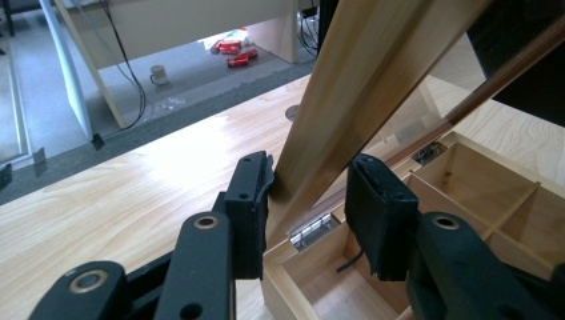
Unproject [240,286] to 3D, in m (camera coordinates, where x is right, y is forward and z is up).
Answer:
(-0.037, 0.255, -0.111)

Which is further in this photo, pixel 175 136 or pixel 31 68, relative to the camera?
pixel 31 68

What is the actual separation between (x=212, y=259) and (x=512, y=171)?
0.918ft

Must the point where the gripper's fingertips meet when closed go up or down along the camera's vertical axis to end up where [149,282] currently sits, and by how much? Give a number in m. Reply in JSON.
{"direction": "down", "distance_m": 0.020}

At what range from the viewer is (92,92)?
5.999 ft

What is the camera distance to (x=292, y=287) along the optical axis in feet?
0.591

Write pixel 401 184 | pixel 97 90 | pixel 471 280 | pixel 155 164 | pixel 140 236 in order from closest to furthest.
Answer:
pixel 471 280, pixel 401 184, pixel 140 236, pixel 155 164, pixel 97 90

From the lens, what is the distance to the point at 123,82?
191.2 cm

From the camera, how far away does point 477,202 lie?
0.279 m

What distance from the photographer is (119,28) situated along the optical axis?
1.276m

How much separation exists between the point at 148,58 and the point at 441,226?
2.493m

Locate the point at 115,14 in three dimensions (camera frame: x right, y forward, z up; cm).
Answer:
(-72.2, 123.8, 63.1)

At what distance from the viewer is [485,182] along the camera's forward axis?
26.5 cm

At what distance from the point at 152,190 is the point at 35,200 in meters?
0.137

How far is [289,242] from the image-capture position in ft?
0.669

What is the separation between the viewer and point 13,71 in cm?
207.6

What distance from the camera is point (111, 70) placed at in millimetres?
2047

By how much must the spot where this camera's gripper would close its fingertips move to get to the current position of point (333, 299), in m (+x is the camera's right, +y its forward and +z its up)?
(0.033, 0.126, -0.108)

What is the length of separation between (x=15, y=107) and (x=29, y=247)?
6.586ft

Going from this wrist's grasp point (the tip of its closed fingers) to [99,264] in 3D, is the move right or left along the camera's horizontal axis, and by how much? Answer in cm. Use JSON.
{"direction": "left", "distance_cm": 4.7}

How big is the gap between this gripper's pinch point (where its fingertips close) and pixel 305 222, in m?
0.108

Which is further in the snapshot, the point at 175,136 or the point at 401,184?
the point at 175,136

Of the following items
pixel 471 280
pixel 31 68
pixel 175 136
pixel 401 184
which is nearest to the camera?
pixel 471 280

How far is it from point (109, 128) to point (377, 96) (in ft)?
5.817

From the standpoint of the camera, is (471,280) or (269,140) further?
(269,140)

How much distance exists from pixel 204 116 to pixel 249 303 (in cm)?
144.9

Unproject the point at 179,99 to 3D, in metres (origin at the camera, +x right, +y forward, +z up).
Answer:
(-0.622, 1.737, 0.366)
